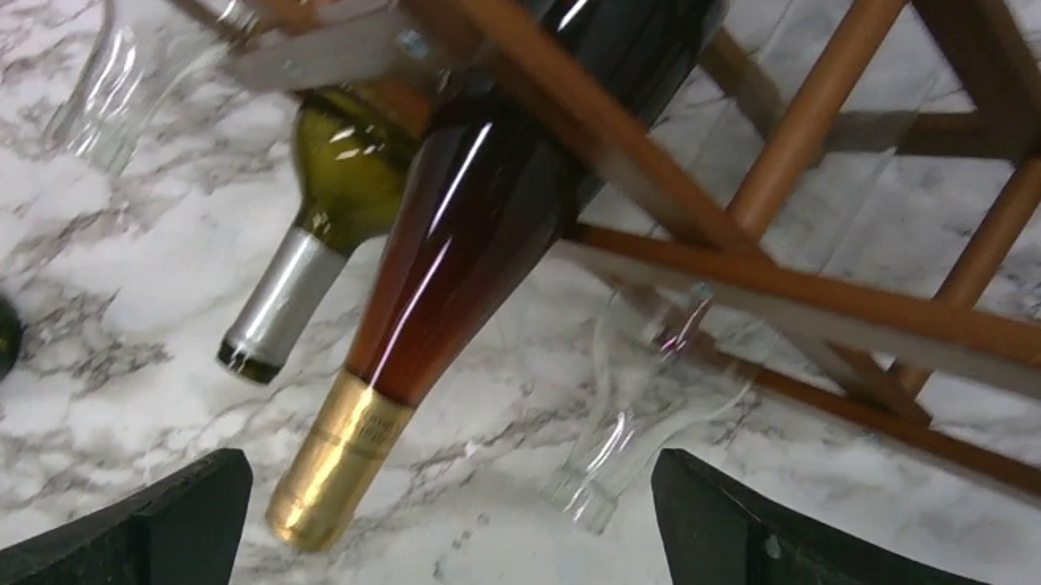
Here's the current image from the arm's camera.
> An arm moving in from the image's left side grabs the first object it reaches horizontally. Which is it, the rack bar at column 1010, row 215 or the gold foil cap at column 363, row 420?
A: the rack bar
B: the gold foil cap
B
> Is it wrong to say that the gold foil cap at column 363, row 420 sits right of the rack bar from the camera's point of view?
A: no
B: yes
B
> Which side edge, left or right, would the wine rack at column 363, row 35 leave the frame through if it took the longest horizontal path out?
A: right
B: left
A
